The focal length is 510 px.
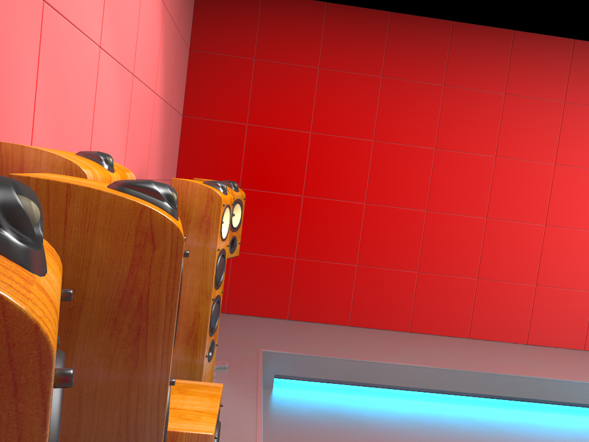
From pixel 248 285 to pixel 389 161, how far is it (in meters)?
1.49

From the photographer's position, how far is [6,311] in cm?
22

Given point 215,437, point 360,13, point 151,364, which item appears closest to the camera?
point 151,364

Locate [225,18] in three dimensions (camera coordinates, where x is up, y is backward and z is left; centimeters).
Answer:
(154, -388, 52)

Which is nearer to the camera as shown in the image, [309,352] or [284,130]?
[309,352]

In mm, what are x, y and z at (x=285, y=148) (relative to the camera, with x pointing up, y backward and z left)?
(569, -3986, 74)

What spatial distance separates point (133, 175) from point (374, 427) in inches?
81.2

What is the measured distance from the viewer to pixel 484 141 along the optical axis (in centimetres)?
408

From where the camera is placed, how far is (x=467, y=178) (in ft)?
13.4

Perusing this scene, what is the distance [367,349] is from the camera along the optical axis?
356 cm

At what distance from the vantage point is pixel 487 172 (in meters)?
4.10

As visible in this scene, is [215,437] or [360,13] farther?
[360,13]

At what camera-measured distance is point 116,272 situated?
2.29ft

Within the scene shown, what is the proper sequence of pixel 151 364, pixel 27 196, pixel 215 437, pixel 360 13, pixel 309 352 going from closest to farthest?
pixel 27 196 → pixel 151 364 → pixel 215 437 → pixel 309 352 → pixel 360 13

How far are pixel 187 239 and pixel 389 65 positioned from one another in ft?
8.33

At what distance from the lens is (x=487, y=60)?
4.03 m

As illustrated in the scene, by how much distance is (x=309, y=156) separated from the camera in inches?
158

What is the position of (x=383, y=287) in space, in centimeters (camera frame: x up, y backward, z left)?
(-54, -412, -72)

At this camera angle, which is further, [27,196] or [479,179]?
[479,179]

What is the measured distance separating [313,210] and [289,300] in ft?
2.44

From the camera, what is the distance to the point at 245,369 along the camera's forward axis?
9.57 ft

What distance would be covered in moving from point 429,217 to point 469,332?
3.33ft

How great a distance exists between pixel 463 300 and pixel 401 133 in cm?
146
